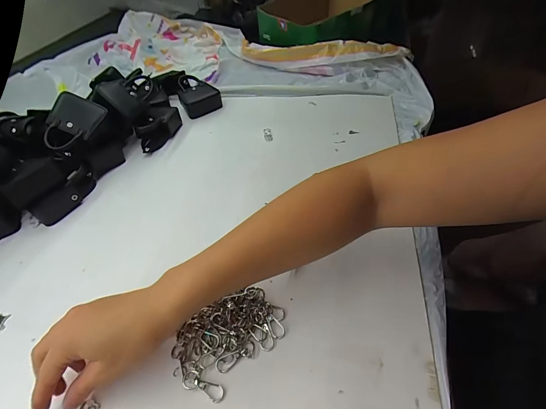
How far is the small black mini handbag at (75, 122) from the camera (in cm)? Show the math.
Endpoints: (84, 98), (58, 152)
Actual size ≈ 9.2 cm
Size in pixels = √((84 − 58)² + (152 − 98)²) = 60 px
Focal length ≈ 300 px
Distance from the camera = focal length × actual size / size in pixels = 300 × 9.2 / 60 = 46.0 cm
